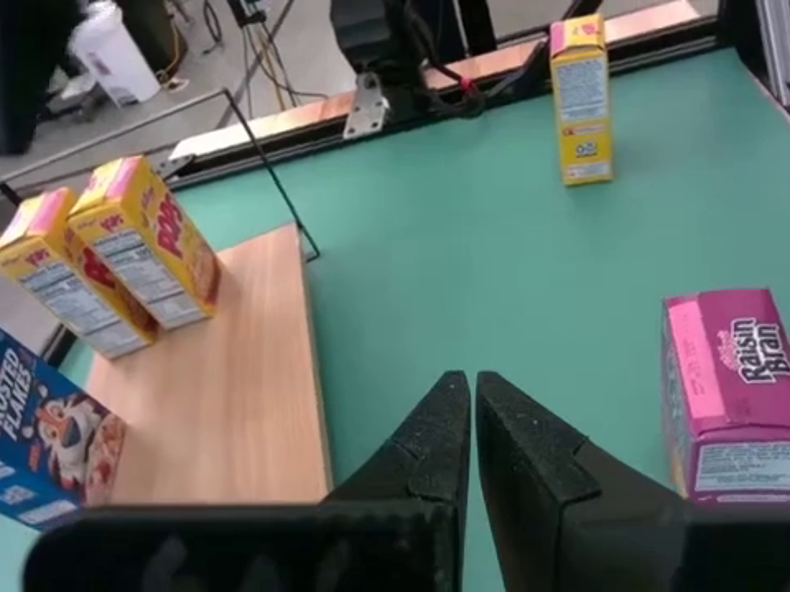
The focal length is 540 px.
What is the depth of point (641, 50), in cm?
60.5
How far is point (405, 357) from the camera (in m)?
0.407
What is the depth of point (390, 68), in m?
0.600
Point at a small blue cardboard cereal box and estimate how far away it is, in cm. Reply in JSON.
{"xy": [7, 436], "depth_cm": 28.7}
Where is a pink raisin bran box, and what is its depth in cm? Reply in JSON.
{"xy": [744, 434], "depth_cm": 18.3}
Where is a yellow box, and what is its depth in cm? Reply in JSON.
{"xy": [43, 257], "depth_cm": 36.8}
